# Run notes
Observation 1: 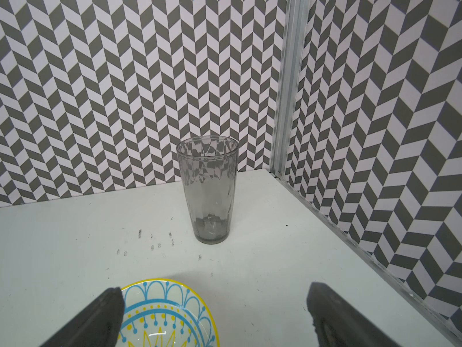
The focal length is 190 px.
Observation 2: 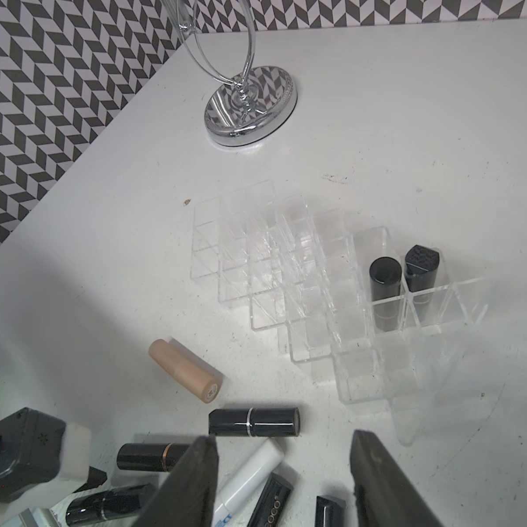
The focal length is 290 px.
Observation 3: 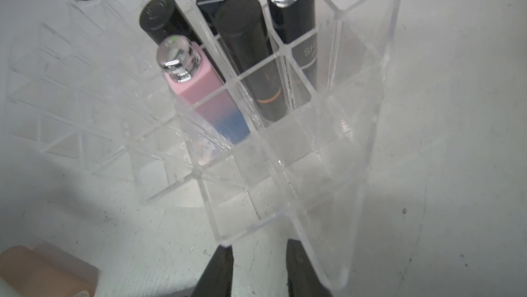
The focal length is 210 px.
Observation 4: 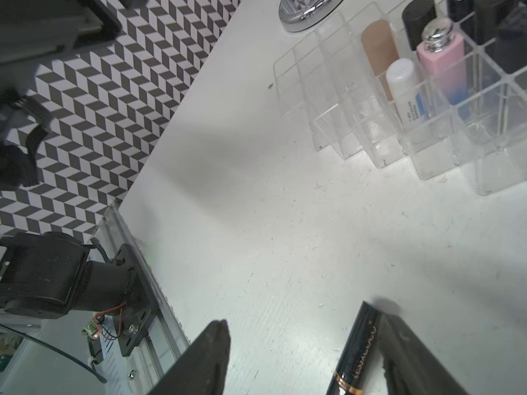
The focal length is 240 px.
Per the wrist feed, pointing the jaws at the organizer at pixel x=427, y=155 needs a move up.
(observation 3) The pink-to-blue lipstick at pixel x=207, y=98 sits 7 cm from the gripper's fingertips.
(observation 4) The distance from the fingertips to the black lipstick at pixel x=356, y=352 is 9 cm.
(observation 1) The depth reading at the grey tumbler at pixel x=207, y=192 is 25 cm.
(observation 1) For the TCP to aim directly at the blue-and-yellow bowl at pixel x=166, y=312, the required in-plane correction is 4 cm to the left and 10 cm down.
